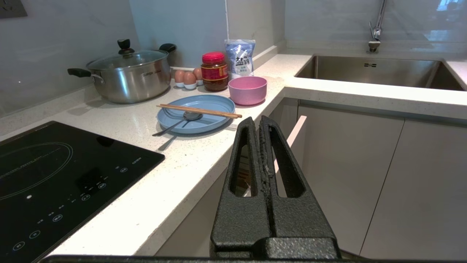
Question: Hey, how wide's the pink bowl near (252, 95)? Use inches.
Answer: 4.2 inches

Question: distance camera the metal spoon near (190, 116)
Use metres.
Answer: 0.615 metres

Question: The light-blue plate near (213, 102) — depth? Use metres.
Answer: 0.701 metres

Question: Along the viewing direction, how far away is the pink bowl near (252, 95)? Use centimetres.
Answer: 66.9 centimetres

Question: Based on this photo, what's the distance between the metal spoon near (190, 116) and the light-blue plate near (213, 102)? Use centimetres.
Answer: 11.1 centimetres

